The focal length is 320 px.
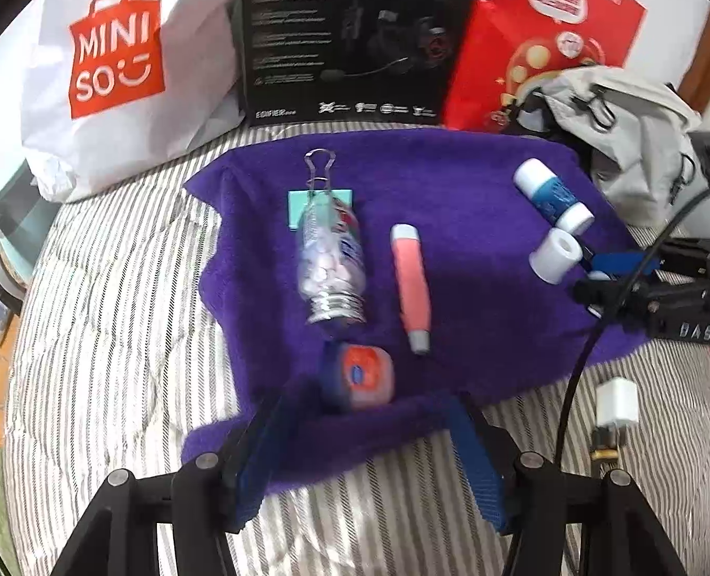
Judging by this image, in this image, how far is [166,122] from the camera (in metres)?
0.215

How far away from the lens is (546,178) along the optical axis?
0.775 feet

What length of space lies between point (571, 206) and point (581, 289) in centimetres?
8.3

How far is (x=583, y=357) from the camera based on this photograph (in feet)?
0.581

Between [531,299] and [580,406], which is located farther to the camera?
[531,299]

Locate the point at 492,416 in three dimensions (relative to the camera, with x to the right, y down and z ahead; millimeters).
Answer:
(79, 74, 163)

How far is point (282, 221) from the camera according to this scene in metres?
0.217

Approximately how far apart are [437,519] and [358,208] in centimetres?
20.9

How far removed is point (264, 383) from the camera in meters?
0.134

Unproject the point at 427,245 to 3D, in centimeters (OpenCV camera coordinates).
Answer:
(5.1, -3.0, 22.0)

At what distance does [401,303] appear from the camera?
0.607 feet

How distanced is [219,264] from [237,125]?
0.210 m

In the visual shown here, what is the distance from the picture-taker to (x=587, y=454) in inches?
5.84

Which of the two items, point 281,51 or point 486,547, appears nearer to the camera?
point 486,547

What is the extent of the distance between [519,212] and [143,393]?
1.035 feet

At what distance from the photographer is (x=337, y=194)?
0.211m

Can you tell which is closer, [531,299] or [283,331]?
[283,331]

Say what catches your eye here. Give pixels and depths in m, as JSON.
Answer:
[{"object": "striped cover", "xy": [112, 318], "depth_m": 0.178}, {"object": "small orange jar", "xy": [361, 376], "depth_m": 0.147}, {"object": "white charger block", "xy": [617, 402], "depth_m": 0.146}, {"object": "white cap", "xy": [555, 257], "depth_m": 0.198}]
